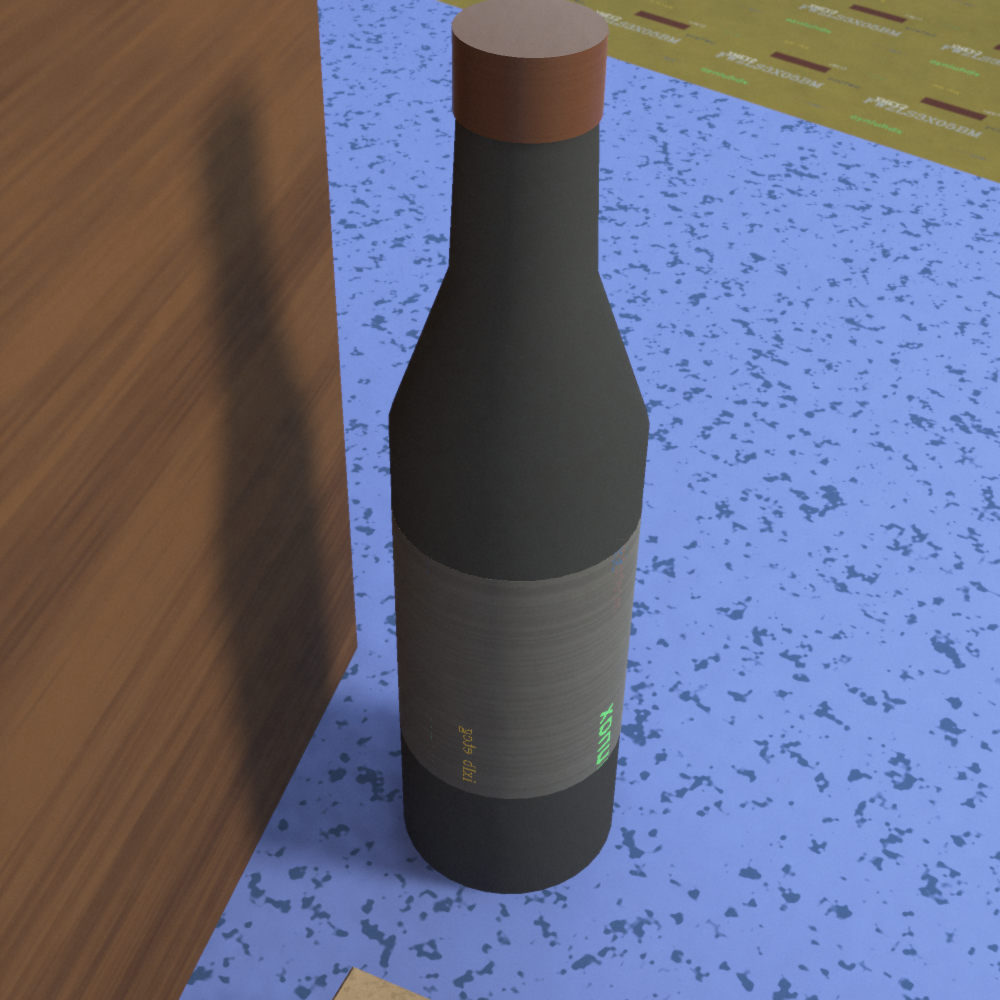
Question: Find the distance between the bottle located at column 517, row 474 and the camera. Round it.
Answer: 32 cm

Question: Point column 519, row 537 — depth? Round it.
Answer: 33 cm

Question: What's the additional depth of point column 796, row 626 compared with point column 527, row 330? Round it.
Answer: 18 cm

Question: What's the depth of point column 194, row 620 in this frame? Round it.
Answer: 35 cm

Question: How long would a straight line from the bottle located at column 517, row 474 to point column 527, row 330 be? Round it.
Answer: 3 cm

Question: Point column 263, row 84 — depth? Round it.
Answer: 33 cm

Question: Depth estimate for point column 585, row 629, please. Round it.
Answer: 36 cm

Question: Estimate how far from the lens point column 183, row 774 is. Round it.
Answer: 36 cm

